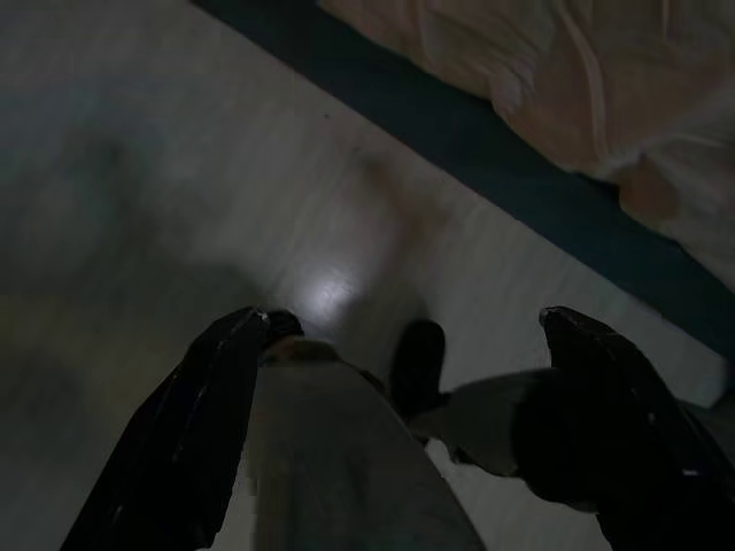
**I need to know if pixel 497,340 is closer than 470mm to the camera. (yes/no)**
No

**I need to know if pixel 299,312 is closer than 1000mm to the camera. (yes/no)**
Yes

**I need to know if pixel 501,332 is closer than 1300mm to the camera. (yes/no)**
Yes

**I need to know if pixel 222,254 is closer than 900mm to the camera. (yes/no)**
Yes

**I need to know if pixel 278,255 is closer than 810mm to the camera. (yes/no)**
Yes

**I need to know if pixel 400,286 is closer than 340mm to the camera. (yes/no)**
No

